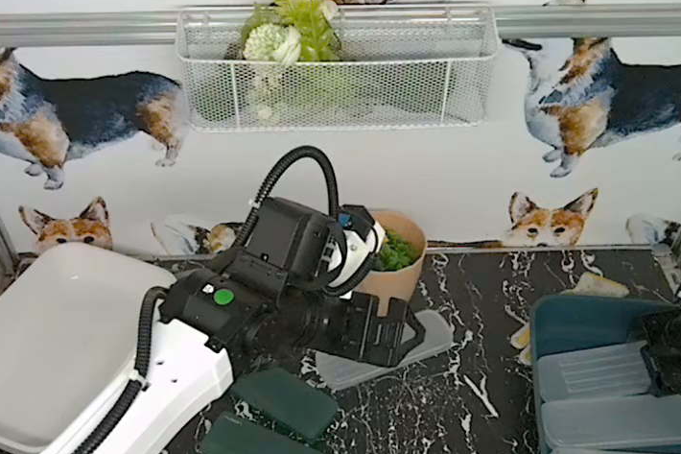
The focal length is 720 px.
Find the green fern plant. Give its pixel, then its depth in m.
(295, 25), 0.839 m
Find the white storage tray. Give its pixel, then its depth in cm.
(2, 373), 109.0 cm
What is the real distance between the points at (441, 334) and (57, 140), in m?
0.666
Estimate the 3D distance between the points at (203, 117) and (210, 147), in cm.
20.8
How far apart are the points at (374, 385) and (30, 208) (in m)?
0.648
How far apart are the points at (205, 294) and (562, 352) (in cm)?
67.5
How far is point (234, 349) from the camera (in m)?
0.542
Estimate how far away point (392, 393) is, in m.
1.064
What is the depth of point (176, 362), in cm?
52.0
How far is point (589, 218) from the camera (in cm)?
124.4
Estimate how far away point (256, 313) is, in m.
0.547
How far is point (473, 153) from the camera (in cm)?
114.0
